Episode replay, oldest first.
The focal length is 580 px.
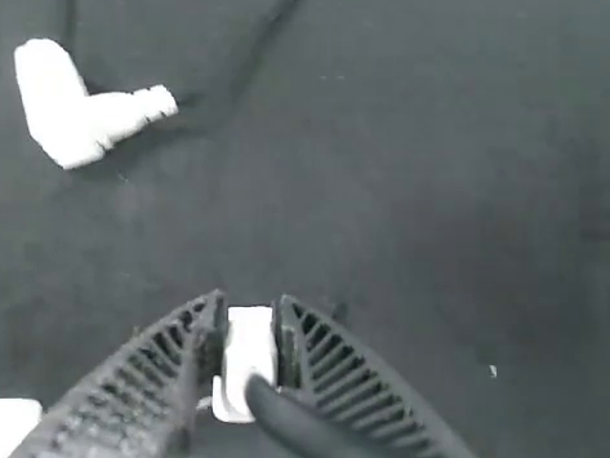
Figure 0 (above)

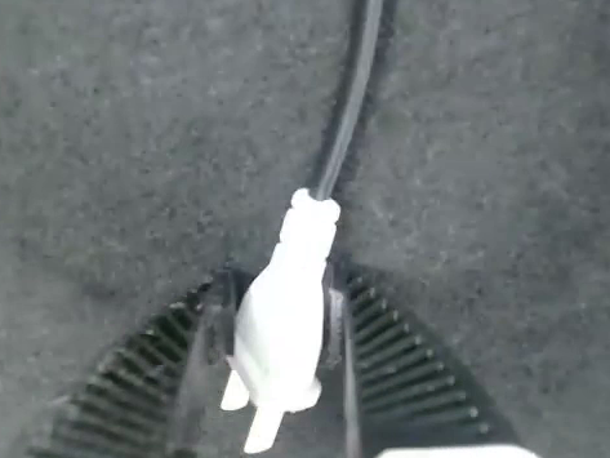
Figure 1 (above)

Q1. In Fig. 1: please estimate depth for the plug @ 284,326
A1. About 11.4 centimeters

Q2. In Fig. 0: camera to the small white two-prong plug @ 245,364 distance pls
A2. About 11.7 centimeters

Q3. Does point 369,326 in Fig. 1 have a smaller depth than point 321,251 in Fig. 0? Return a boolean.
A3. True

